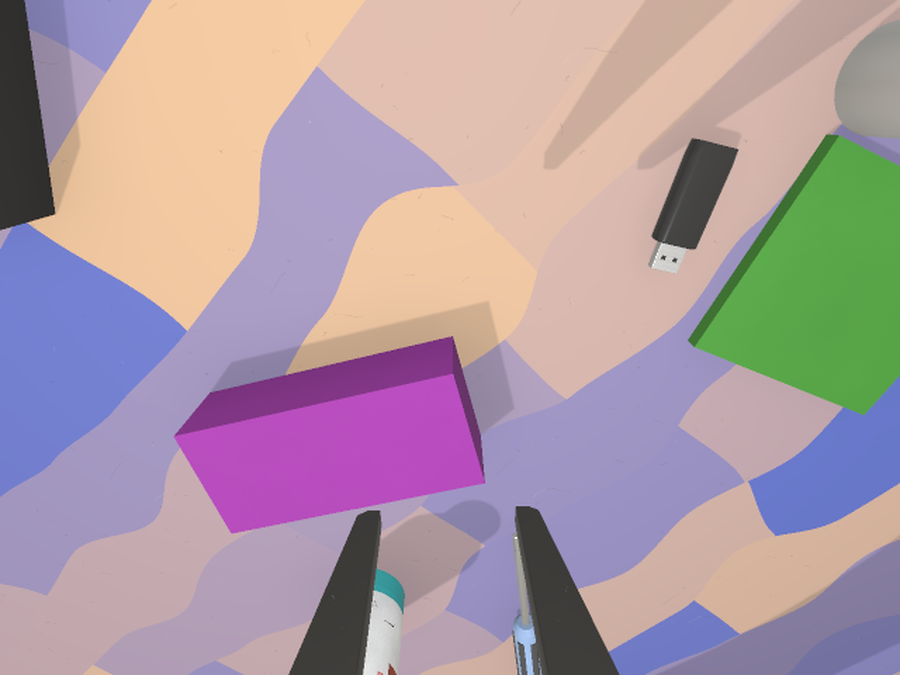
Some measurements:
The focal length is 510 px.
Prompt: Find the gripper-frame vertical offset from the pointing axis to the screwdriver.
A) down 0.21 m
B) up 0.21 m
Response: A

Prompt: So is the plug left of the fingers, or right of them?
A) right
B) left
Response: A

Prompt: I need to know whether point 326,137 is less than 0.07 m from the hand's fingertips.
A) Yes
B) No
Response: B

Prompt: What is the depth gap between the gripper fingertips and the block at 336,438, along the approach direction only?
A) 0.04 m
B) 0.09 m
Response: B

Prompt: How far does the arm still need to advance before the fingertips are even with the plug?
A) 0.12 m
B) 0.07 m
C) 0.03 m
D) 0.05 m
Response: A

Prompt: In the direction the gripper is pointing, how far off is point 791,34?
A) 0.23 m
B) 0.13 m
C) 0.42 m
D) 0.07 m
Response: B

Prompt: Does reaching the tile at 820,283 mean moving the hand left or right?
A) left
B) right
Response: B

Prompt: Tell me the gap between the fingertips and point 879,317.
A) 0.23 m
B) 0.15 m
C) 0.36 m
D) 0.09 m
Response: A

